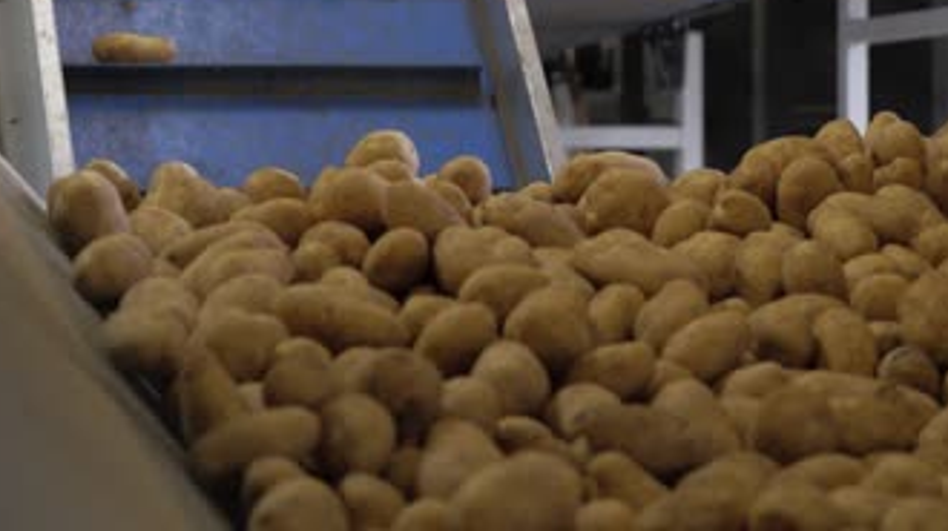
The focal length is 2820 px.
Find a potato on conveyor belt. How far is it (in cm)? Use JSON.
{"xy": [133, 50], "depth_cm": 384.6}
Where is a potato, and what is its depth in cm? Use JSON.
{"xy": [840, 417], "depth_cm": 224.5}
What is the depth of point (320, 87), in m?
3.948
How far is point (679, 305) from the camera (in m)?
2.346
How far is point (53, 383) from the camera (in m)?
2.174
